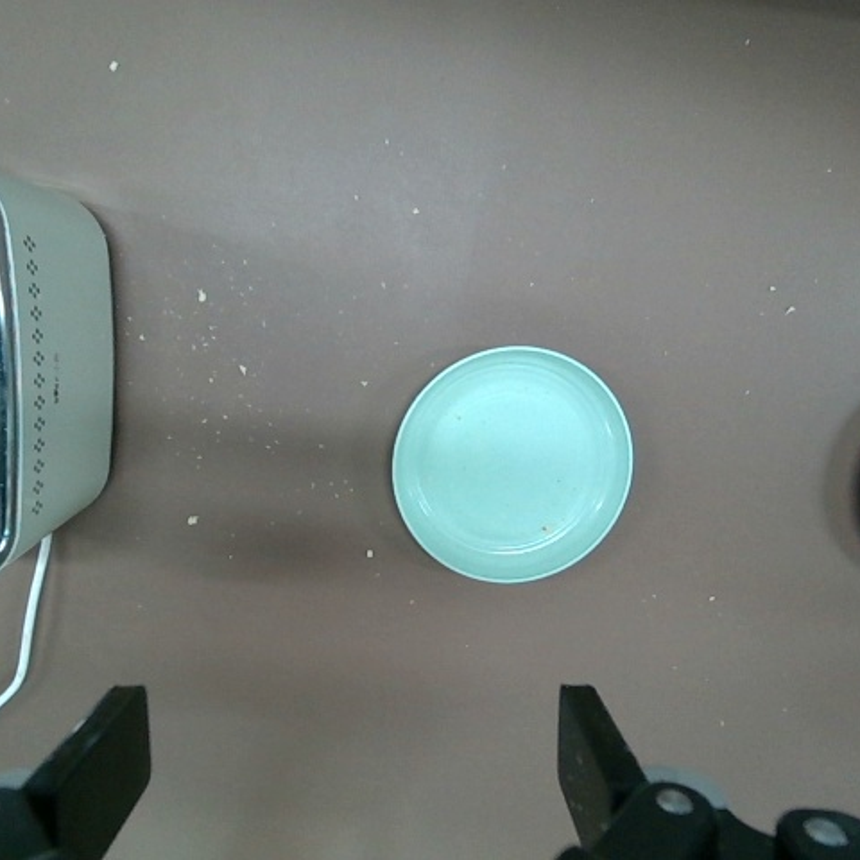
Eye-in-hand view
[request] is the mint-green plate seen at (515,443) more than 8.4 cm across
True or false?
[reply] true
[request] Which way across the photo must the toaster be dragged so that it reaches the mint-green plate seen at (515,443)? Answer right or left.
[reply] right
[request] Does the mint-green plate seen at (515,443) have to move farther from or closer to the camera to get to the toaster?
[reply] closer
[request] The toaster doesn't move. Which direction in the frame, up or down, does the mint-green plate seen at (515,443) have to travel to reach it?
[reply] up
